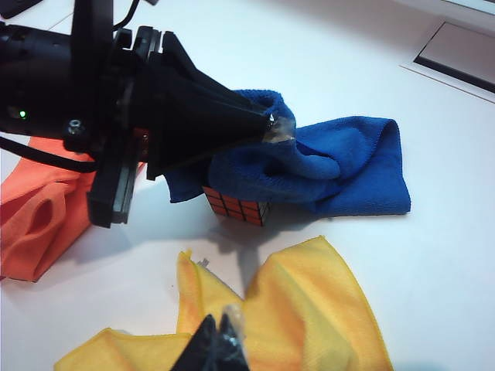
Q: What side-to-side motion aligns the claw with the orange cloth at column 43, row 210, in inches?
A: That's 7.8 inches left.
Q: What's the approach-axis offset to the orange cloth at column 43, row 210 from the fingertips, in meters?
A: Something like 0.213 meters.
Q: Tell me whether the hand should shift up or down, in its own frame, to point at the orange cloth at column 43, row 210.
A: It's down in the gripper's frame.
